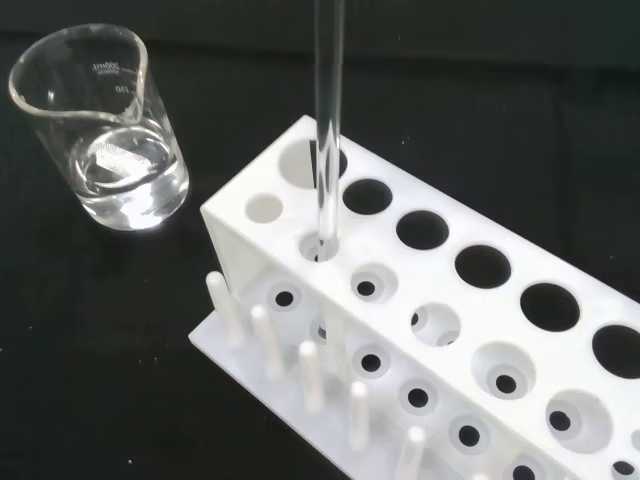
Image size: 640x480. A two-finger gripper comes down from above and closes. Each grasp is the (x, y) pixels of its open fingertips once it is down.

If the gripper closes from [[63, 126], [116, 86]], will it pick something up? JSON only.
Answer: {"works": false, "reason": "too_narrow"}

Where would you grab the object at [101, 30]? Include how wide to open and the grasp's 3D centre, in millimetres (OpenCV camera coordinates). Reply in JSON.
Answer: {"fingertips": [[14, 143], [179, 81]], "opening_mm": 90, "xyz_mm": [-118, -68, 324]}

